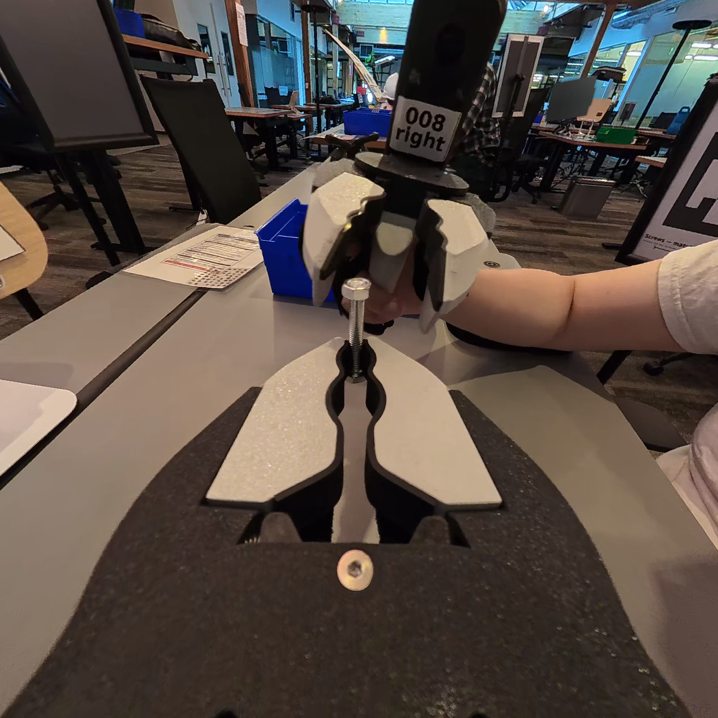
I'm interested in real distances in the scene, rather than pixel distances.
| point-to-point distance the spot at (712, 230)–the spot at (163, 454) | 36.4 inches |
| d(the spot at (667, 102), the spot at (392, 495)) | 302.0 inches |
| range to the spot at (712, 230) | 21.6 inches |
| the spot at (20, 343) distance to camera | 14.7 inches |
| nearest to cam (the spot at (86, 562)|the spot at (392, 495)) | the spot at (392, 495) |
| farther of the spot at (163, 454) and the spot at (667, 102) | the spot at (667, 102) |
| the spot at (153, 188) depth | 143.1 inches |
